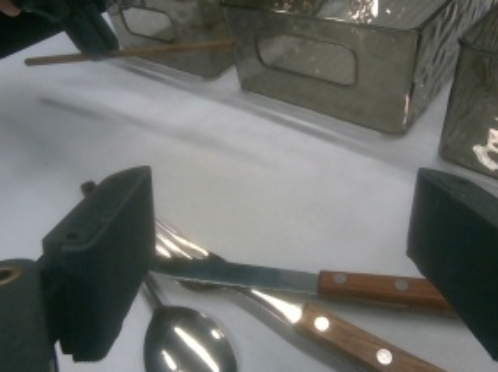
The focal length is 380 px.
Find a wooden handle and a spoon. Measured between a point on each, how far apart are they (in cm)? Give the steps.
Wooden handle: at (410, 291), depth ~ 16.7 cm
Spoon: at (186, 344), depth ~ 17.8 cm
Offset across the image ~ 10.4 cm
Depth offset = 17.8 - 16.7 = 1.1 cm
Total distance = sqrt(offset across the image**2 + depth offset**2) = sqrt(10.4**2 + 1.1**2) = 10.5 cm
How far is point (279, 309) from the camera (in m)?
0.179
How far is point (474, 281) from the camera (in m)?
0.076
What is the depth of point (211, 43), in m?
0.335
